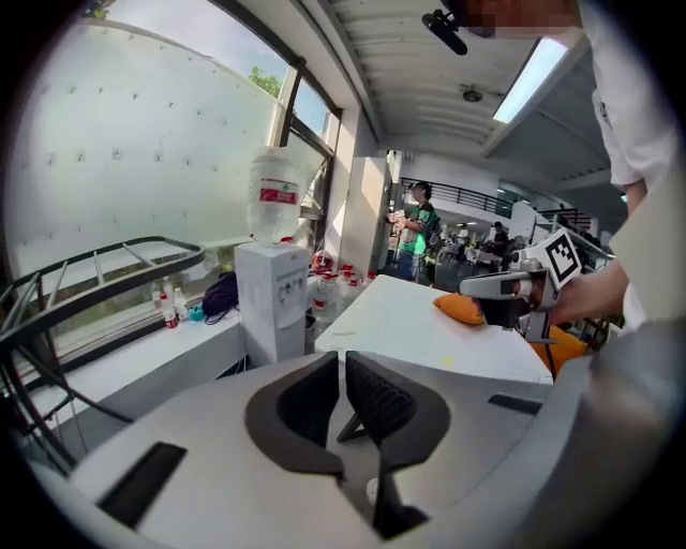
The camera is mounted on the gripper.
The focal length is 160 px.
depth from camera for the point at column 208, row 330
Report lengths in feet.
It's roughly 2.3 ft from the lens.
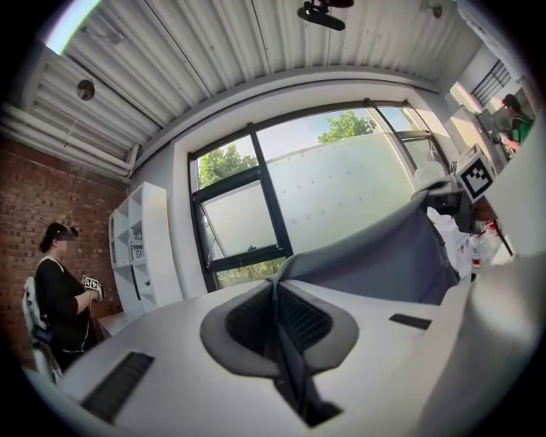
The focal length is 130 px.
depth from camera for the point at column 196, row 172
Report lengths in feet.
It's roughly 4.9 ft from the lens.
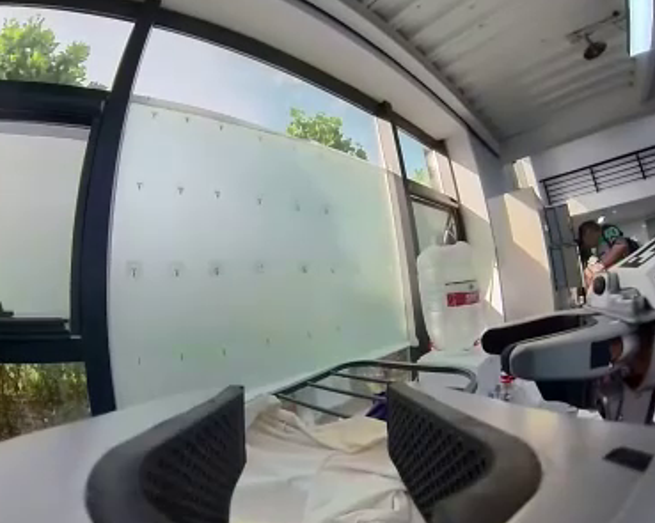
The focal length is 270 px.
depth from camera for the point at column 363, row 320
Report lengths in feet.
It's roughly 4.7 ft from the lens.
